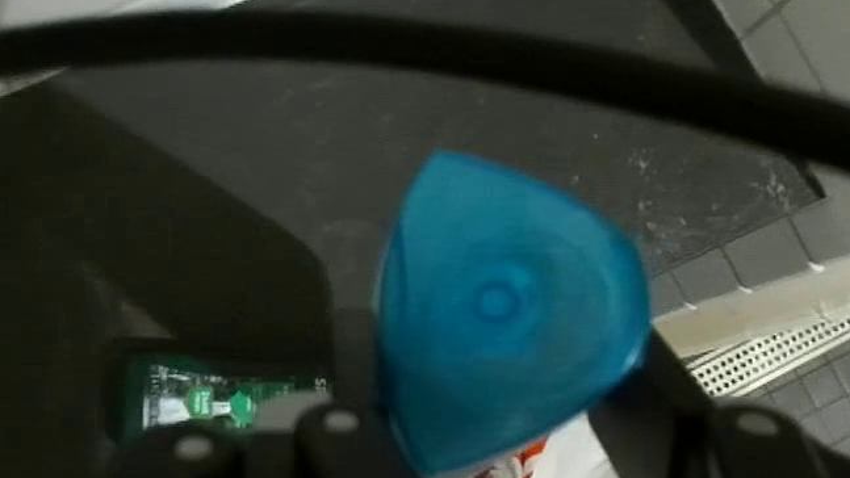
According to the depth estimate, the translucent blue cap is 14.9 cm from the camera.
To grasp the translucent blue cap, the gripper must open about 4.0 cm.
